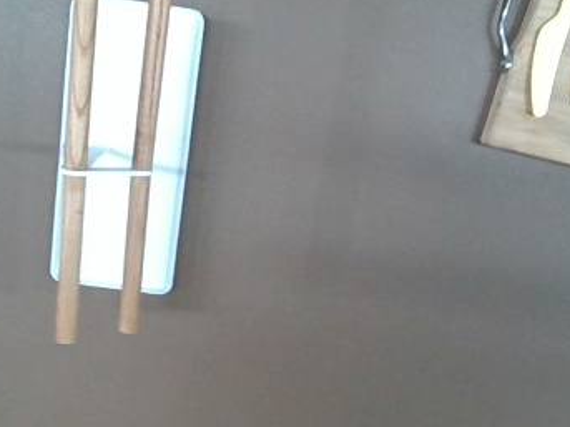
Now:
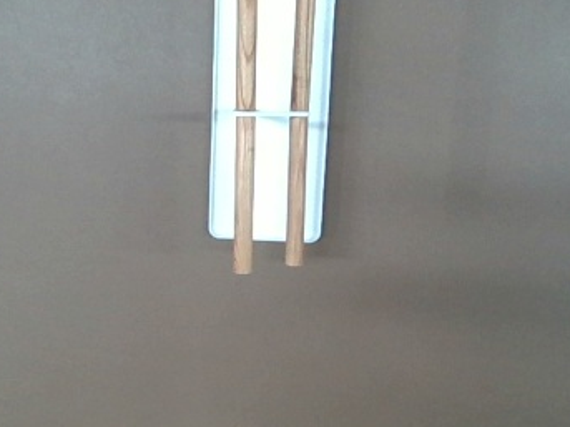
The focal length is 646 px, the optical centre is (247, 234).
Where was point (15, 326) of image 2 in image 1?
out of view
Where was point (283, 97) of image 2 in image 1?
[131, 144]
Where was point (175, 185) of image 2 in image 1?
[16, 219]
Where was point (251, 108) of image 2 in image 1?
[81, 167]
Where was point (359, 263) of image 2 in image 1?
[212, 317]
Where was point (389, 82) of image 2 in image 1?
[256, 131]
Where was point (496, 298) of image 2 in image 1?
[349, 361]
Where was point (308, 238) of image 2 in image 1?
[157, 288]
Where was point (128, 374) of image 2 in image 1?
out of view
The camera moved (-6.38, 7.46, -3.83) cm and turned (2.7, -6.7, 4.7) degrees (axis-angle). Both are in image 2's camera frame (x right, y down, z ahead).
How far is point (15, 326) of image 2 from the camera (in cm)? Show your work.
In image 1: out of view, so can't triangulate
Estimated depth ~ 65.2 cm
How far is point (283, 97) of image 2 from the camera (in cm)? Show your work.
In image 1: (131, 144)
Lens distortion: small
Without the rotation = (131, 144) rotated by (-2.7, 6.7, -4.7) degrees = (202, 182)
Disparity in y = 182 - 97 = 85 px
Pixels from centre = 182 - 234 = -52 px
Depth = (focal length * move down - pixels from centre * move ahead) / disparity = (646 * 7.46 - (-52) * (-3.83)) / 85 = (4819.16 - 199.16) / 85 = 4620 / 85 = 54.4 cm
